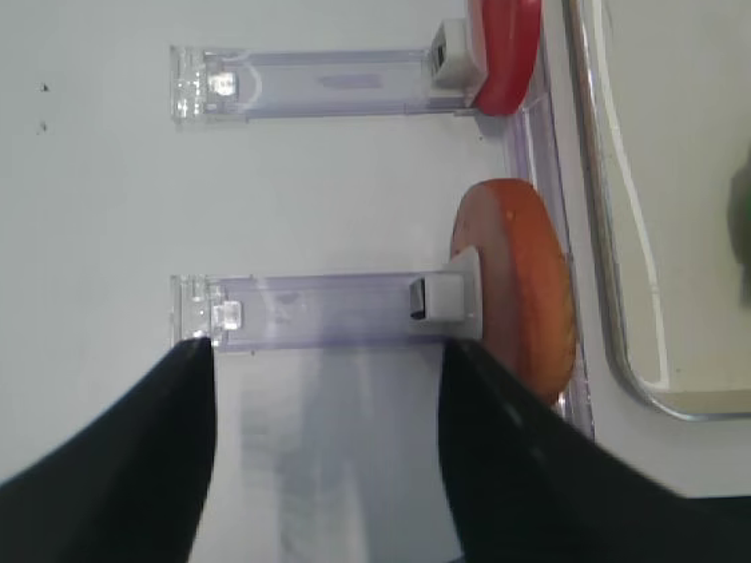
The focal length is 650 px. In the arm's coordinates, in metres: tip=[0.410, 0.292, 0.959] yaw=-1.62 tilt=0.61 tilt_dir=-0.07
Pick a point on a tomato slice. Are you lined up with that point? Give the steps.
Tomato slice: at (508, 15)
Where the gripper would land if it went straight down: (318, 366)
Offset right in the picture: about 0.075 m
Offset up in the picture: about 0.138 m
Picture right, in the arm's axes = (cos(yaw), sin(yaw)) = (cos(-1.62), sin(-1.62)) = (-0.049, -0.999)
Picture up, in the arm's axes = (-sin(yaw), cos(yaw)) = (0.999, -0.049)
Move = offset right * picture right + offset up * picture up = 0.075 * (-0.049, -0.999) + 0.138 * (0.999, -0.049) = (0.134, -0.082) m
New position = tip + move = (0.410, 0.292) + (0.134, -0.082) = (0.544, 0.210) m
Distance to move = sqrt(0.134^2 + (-0.082)^2) = 0.157 m
Lined up (within 0.02 m)? 0.157 >= 0.02, so no
